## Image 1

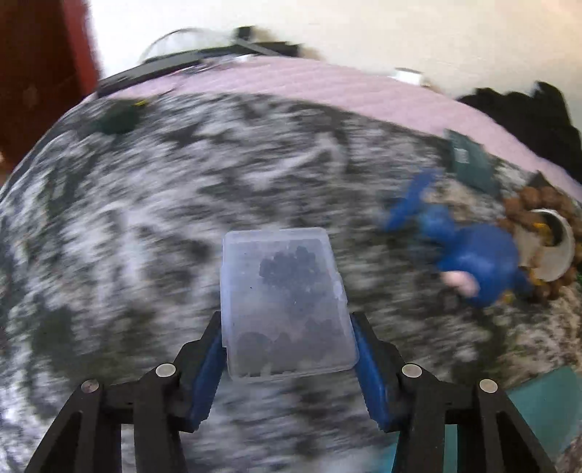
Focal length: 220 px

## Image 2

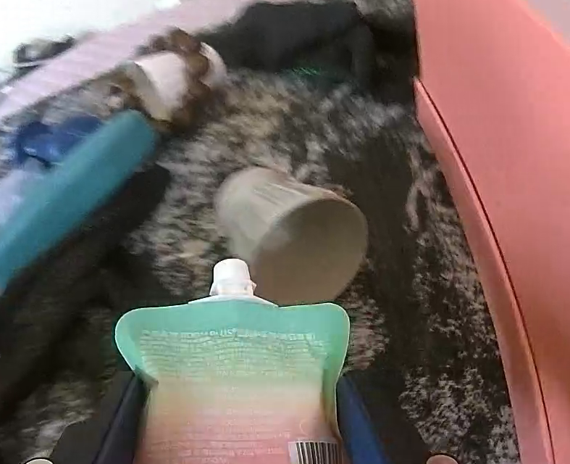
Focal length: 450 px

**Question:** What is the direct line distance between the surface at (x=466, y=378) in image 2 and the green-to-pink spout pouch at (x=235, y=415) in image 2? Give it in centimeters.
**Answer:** 11.7 centimetres

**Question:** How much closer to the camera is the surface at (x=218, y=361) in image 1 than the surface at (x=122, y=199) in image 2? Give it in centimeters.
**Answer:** 17.9 centimetres

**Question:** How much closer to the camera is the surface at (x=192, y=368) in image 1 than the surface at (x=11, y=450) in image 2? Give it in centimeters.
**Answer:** 13.1 centimetres

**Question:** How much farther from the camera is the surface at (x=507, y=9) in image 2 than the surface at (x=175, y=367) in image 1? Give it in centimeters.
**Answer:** 4.2 centimetres

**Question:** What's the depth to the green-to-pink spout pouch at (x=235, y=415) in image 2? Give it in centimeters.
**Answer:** 10.1 centimetres

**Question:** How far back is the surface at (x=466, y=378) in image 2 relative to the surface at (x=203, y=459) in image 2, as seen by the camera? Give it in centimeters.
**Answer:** 8.1 centimetres

